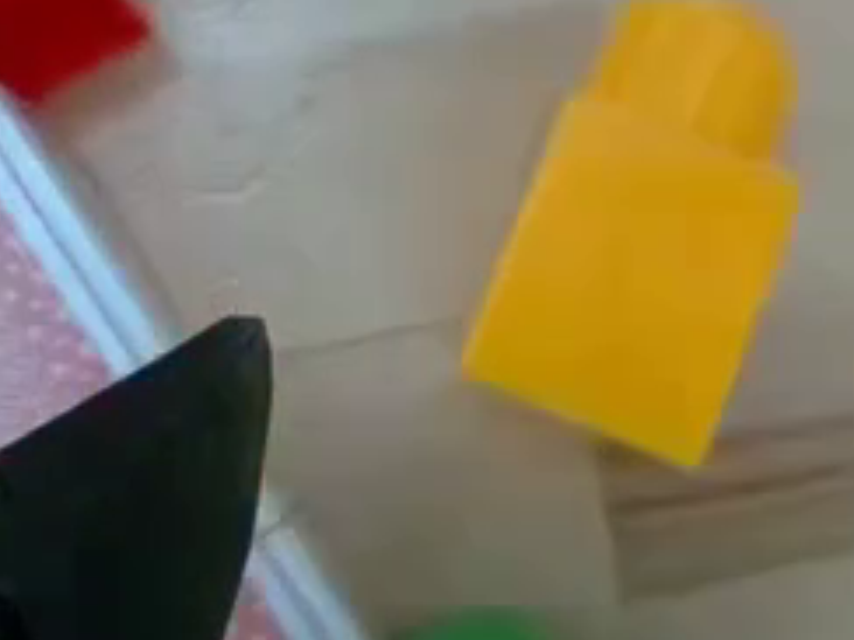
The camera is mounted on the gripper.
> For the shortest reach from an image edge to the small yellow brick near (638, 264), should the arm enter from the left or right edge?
right
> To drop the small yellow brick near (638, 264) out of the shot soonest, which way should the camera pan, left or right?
left
